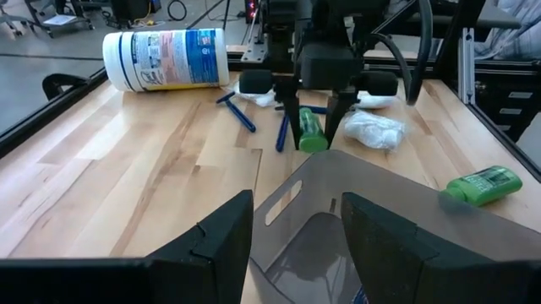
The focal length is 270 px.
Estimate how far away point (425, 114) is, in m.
0.480
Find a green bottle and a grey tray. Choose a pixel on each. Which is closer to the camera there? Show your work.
Green bottle: pixel (485, 186), depth ≈ 30.6 cm
Grey tray: pixel (301, 263), depth ≈ 26.0 cm
Compare the depths: 26.0 < 30.6
Closer: grey tray
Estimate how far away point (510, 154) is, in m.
0.392
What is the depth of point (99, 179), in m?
0.347
